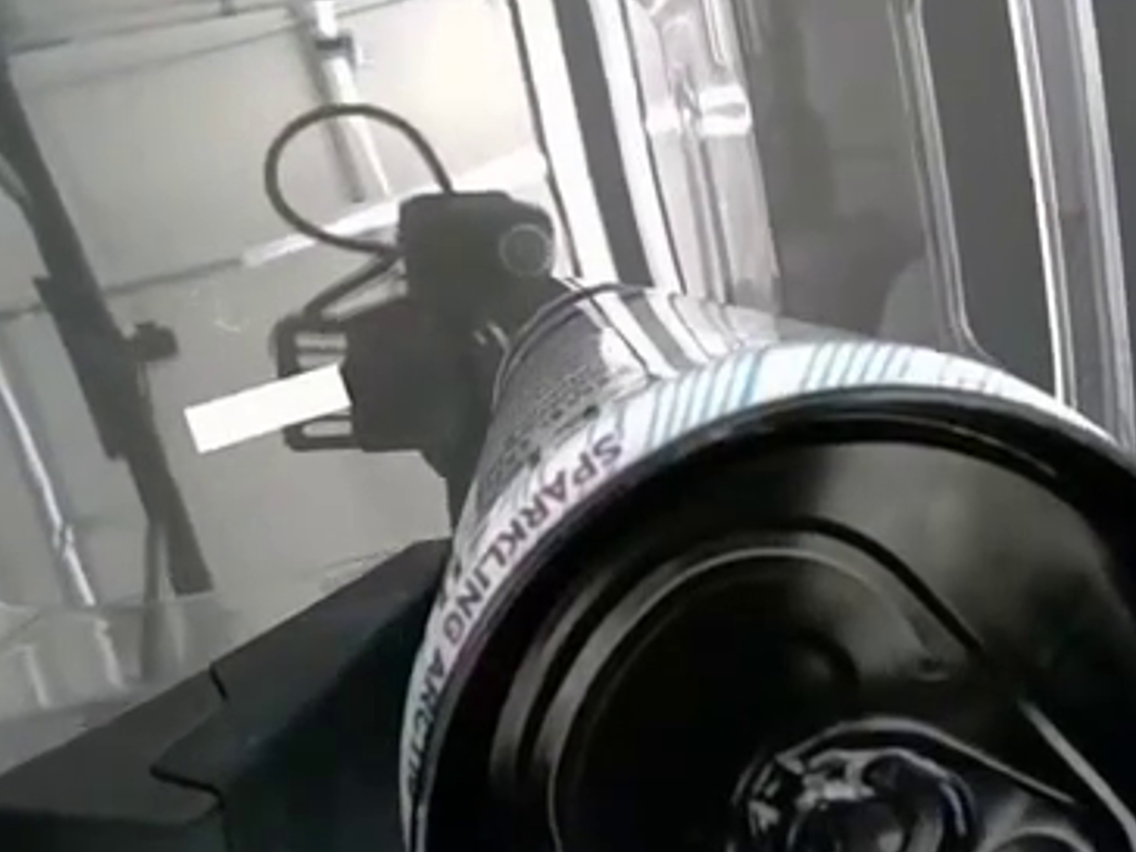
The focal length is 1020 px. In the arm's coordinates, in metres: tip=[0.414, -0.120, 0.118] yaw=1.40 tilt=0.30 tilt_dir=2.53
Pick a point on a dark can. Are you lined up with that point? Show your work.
Dark can: pixel (847, 697)
Where the gripper would land: (737, 571)
Error right in the picture ≈ -0.002 m
Error up in the picture ≈ 0.003 m
Picture right, in the arm's axes = (cos(yaw), sin(yaw)) = (cos(1.40), sin(1.40)) = (0.170, 0.985)
Picture up, in the arm's axes = (-sin(yaw), cos(yaw)) = (-0.985, 0.170)
Move = error right * picture right + error up * picture up = -0.002 * (0.170, 0.985) + 0.003 * (-0.985, 0.170) = (-0.003, -0.001) m
Goal = tip + move = (0.414, -0.120) + (-0.003, -0.001) = (0.411, -0.121) m
Distance to move = sqrt((-0.003)^2 + (-0.001)^2) = 0.003 m
Lined up (within 0.02 m)? 0.003 < 0.02, so yes
